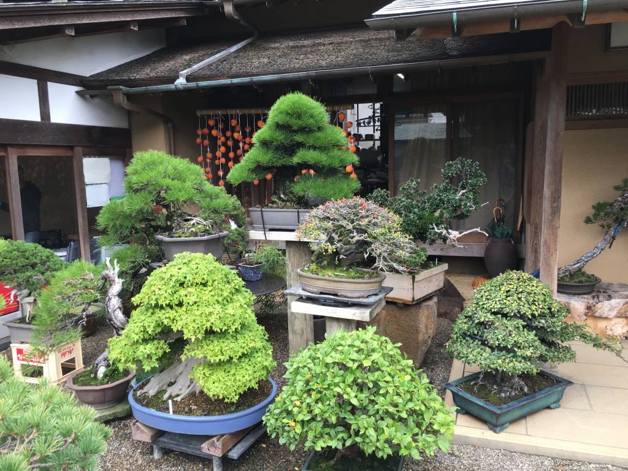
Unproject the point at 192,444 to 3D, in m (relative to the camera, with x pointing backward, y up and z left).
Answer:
(-2.83, -1.29, 0.75)

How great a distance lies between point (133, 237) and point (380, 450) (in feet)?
11.3

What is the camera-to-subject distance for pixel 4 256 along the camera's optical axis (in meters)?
3.97

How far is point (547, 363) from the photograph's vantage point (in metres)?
3.84

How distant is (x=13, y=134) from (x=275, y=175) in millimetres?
3615

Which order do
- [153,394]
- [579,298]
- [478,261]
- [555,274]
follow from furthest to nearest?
1. [478,261]
2. [579,298]
3. [555,274]
4. [153,394]

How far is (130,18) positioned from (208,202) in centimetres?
352

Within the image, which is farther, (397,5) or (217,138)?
(217,138)

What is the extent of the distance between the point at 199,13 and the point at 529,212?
580 centimetres

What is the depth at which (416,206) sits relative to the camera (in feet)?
14.2

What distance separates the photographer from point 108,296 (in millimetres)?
3531

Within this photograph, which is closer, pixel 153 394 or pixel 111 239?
pixel 153 394

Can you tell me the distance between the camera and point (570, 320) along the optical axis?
475 cm

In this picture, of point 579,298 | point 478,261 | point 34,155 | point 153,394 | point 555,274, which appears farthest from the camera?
point 478,261

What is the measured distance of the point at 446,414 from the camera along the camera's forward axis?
7.95 ft

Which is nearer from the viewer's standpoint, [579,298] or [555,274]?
[555,274]

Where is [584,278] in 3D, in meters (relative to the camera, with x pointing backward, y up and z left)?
(-4.89, -0.45, -2.88)

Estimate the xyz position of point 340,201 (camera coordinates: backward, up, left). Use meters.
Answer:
(-3.01, 0.22, -0.17)

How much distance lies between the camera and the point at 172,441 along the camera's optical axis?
287 centimetres

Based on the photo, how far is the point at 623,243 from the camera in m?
5.24

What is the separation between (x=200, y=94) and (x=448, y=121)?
4112mm

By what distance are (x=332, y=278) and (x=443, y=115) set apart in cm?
463

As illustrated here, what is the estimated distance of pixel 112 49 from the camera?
6977mm
